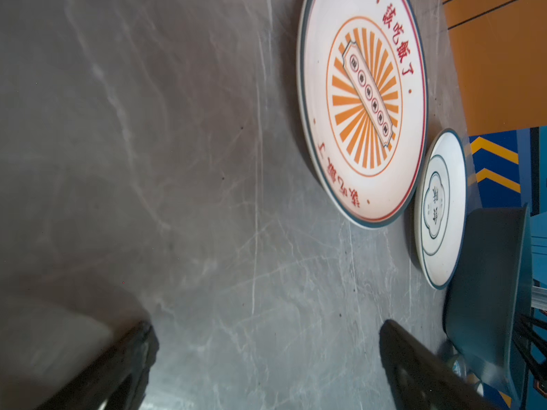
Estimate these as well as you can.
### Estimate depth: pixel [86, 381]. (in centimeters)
It's 6.1 cm away.

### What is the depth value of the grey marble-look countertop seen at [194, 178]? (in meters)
I'd estimate 0.106 m.

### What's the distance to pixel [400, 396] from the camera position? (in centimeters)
Depth: 8.6 cm.

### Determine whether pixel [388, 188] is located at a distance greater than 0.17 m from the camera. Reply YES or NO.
YES

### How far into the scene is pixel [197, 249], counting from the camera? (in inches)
I'd estimate 4.3 in.

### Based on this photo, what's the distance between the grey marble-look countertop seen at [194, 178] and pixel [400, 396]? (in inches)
Estimated: 4.5 in.

